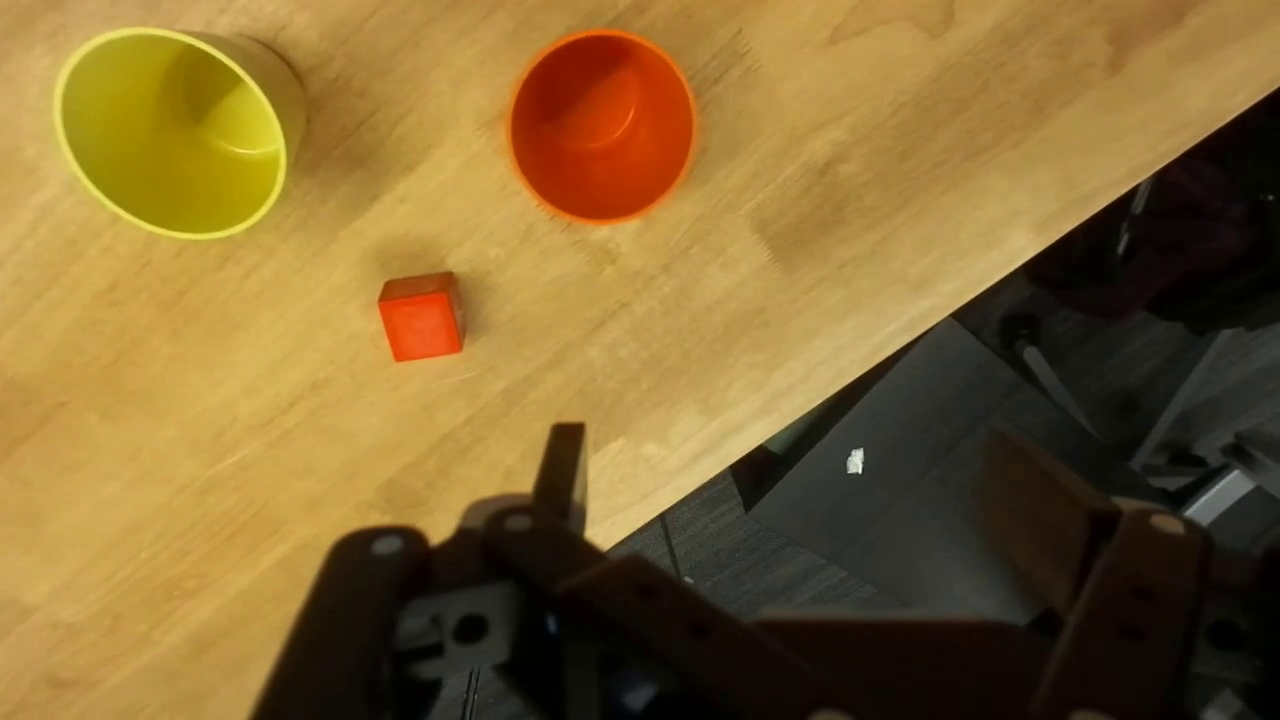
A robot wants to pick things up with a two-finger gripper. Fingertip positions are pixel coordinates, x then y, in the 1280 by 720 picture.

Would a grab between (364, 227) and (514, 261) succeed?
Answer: No

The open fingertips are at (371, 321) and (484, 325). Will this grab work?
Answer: Yes

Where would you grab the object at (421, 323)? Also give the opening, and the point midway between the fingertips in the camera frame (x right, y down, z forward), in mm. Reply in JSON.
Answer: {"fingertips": [[371, 315], [479, 303]], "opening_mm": 59, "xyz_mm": [-120, -30, 404]}

